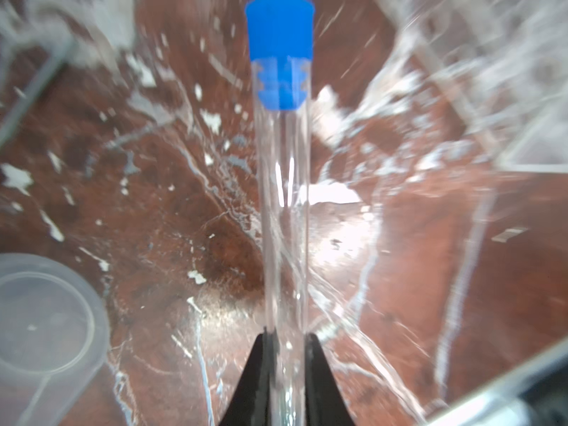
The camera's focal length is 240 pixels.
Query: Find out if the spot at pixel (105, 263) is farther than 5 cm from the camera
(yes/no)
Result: yes
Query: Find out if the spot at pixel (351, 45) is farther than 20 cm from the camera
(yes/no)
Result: no
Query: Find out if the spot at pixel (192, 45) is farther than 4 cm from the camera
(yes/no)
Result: yes
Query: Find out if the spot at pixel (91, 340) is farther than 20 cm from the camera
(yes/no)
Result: no
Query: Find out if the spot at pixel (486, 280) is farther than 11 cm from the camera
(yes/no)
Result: yes
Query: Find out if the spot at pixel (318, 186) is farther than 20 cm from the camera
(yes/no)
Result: no
